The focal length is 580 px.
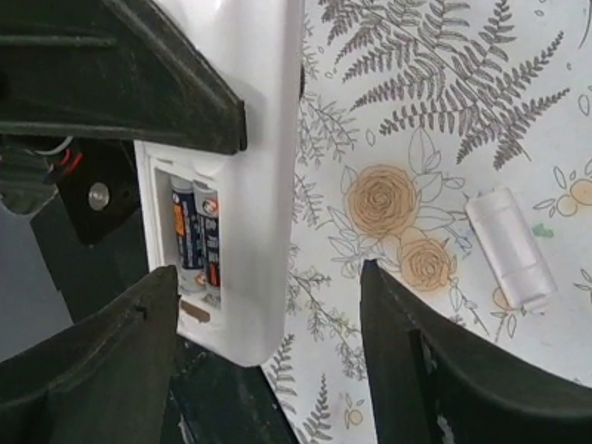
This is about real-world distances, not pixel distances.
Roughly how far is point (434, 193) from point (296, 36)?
0.619ft

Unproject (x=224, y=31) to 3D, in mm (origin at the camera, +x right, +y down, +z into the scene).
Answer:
(-16, -41, 125)

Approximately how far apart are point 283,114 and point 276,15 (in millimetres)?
24

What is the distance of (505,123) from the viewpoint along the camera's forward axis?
0.289 metres

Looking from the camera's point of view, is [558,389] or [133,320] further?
[133,320]

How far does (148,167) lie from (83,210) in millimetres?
275

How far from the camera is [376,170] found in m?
0.319

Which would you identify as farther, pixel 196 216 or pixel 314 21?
pixel 314 21

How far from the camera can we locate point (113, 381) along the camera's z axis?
3.52 inches

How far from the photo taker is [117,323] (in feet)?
0.336

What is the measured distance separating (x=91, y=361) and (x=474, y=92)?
25.9cm

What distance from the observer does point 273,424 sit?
1.119ft

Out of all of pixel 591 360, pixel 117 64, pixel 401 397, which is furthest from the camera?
pixel 591 360

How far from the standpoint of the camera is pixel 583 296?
0.269 meters

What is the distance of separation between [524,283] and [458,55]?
0.120 meters

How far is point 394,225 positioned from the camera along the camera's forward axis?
1.023ft

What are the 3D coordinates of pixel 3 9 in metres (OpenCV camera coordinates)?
(-0.072, -0.052, 0.138)

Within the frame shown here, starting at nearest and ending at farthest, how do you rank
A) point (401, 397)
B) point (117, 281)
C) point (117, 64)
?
1. point (401, 397)
2. point (117, 64)
3. point (117, 281)

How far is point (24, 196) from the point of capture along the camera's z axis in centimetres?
45.5

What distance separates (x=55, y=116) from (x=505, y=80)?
0.224 meters

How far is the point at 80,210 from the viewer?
16.40 inches

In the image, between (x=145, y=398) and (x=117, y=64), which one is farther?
(x=117, y=64)

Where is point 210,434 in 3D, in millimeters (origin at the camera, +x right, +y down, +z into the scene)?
(-53, 130, 359)
